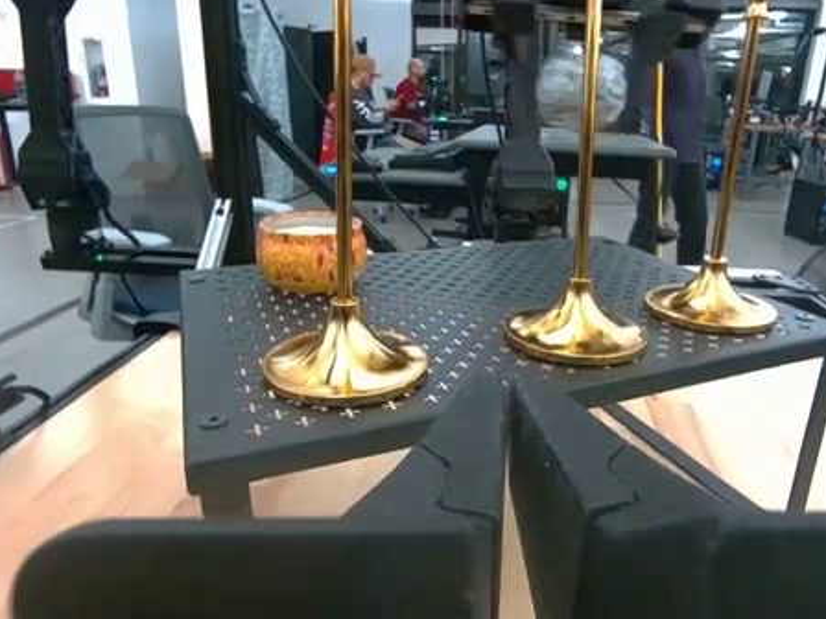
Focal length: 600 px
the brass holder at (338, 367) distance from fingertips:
0.13 m
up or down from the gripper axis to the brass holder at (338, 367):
down
